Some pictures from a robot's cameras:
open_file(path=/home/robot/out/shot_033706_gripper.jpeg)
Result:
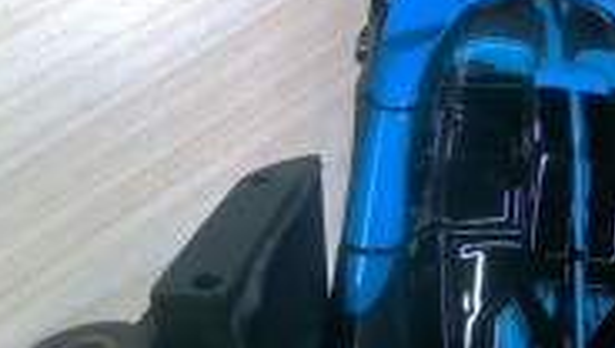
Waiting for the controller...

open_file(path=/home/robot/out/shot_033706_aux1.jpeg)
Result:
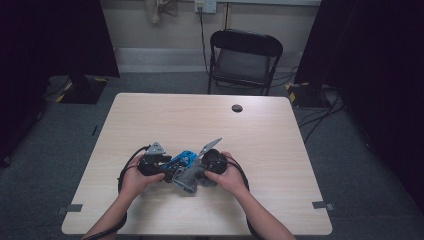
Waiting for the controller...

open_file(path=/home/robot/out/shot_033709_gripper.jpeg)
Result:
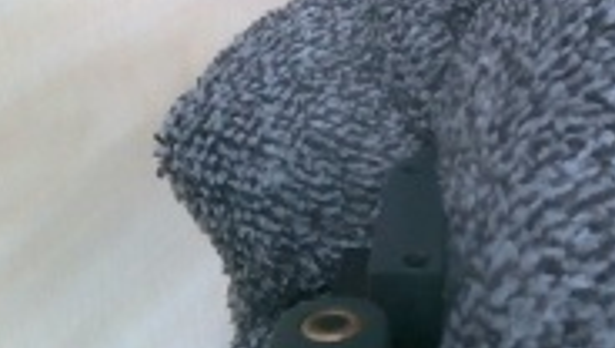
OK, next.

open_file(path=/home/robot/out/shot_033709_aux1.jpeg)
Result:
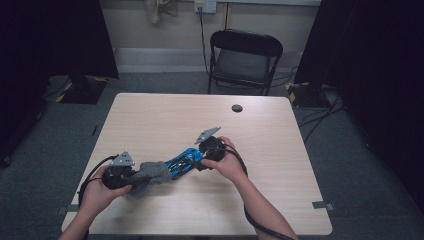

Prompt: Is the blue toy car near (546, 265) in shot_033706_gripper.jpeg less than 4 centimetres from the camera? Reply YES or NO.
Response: NO.

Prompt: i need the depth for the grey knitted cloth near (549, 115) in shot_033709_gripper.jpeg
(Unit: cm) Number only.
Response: 7.1

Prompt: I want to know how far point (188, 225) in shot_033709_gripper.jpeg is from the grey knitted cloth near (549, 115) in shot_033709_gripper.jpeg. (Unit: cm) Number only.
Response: 11.2

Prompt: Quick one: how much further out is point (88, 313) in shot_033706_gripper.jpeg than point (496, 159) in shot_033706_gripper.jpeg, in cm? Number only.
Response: 4.0

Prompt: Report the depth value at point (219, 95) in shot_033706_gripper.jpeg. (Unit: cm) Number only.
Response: 14.7

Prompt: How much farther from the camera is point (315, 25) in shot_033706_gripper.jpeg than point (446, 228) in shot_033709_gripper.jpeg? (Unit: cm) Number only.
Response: 7.8

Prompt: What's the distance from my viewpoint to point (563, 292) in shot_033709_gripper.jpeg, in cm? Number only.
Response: 6.2

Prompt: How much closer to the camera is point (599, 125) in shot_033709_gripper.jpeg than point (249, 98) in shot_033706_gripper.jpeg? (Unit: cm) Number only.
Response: 7.8

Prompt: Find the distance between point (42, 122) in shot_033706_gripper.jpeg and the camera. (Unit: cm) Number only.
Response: 14.5

